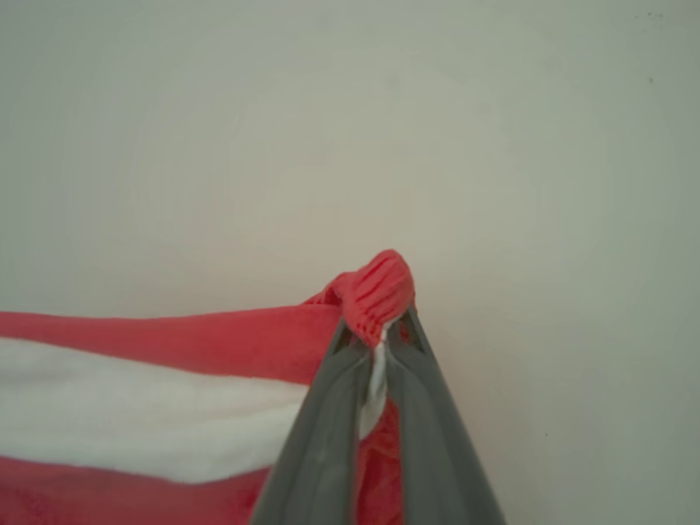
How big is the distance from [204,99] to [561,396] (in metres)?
0.315

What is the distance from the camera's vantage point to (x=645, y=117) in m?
0.153

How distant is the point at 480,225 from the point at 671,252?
0.097 m

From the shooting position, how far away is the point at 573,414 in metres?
0.215

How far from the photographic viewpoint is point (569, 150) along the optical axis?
0.164m

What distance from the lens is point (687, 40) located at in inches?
6.41

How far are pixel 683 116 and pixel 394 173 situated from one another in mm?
145

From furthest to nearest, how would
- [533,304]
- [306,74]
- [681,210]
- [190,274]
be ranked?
1. [190,274]
2. [306,74]
3. [533,304]
4. [681,210]

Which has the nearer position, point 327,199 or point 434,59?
point 434,59

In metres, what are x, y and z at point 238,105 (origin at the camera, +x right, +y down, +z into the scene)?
(-0.074, -0.105, 0.254)

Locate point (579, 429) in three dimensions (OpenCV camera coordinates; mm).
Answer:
(156, 114, 215)

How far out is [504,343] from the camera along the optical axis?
21.9cm

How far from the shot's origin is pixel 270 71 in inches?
9.38

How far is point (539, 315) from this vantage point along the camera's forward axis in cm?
20.4

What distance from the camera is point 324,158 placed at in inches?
9.34

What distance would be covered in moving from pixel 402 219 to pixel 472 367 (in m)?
0.112

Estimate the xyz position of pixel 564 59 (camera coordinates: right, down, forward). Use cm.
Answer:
(10.5, -10.1, 16.8)

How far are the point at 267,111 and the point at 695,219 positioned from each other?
25.3 cm

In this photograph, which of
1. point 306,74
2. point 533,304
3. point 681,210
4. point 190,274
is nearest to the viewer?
point 681,210

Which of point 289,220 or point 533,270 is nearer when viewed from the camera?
point 533,270

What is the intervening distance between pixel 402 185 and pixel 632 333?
0.530ft

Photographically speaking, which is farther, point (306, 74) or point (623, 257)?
point (306, 74)

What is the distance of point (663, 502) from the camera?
0.202m
